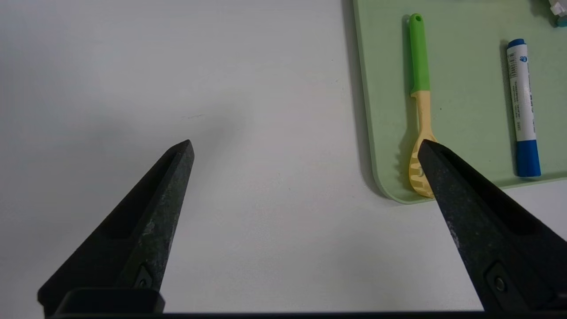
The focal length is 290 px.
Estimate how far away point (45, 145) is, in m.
0.206
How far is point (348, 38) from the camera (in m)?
0.265
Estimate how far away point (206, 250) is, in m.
0.228
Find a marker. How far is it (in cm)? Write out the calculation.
Location: (516, 52)
Edges: (517, 39), (529, 176)
Apparent span = sqrt((529 - 517)^2 + (176 - 39)^2) = 138 px
Actual span: about 14.2 cm
Distance from the camera = focal length * actual span / apparent span = 290 * 14.2 / 138 = 29.8 cm
